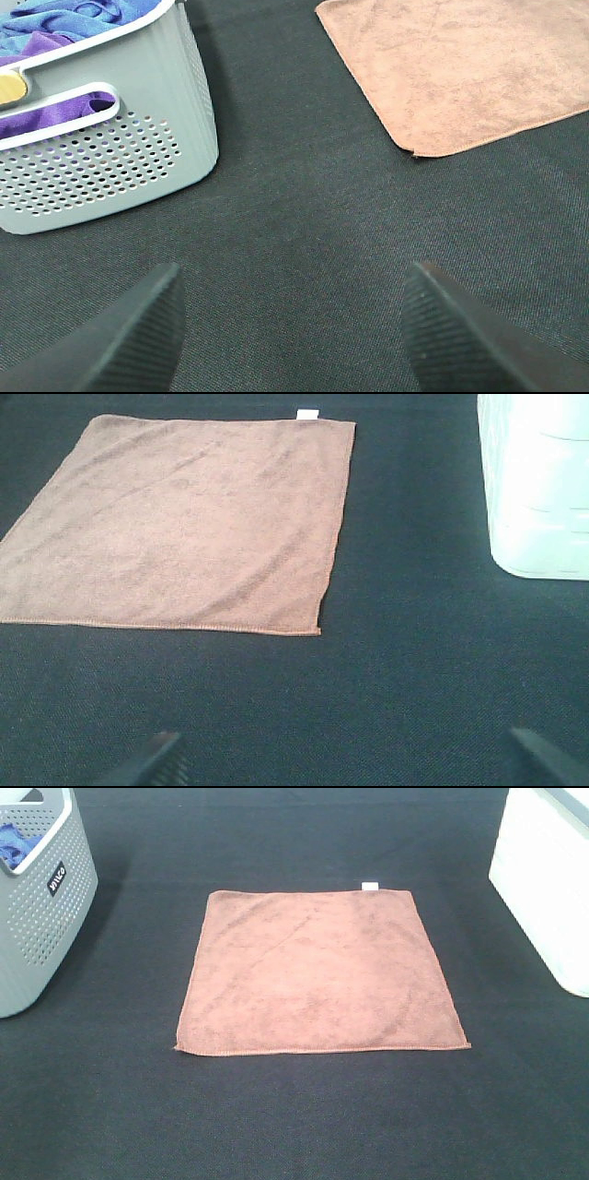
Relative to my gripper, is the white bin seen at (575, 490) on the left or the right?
right
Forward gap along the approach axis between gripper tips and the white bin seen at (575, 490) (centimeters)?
29.6 centimetres
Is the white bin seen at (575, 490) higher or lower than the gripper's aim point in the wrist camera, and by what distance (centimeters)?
up by 2.9 centimetres
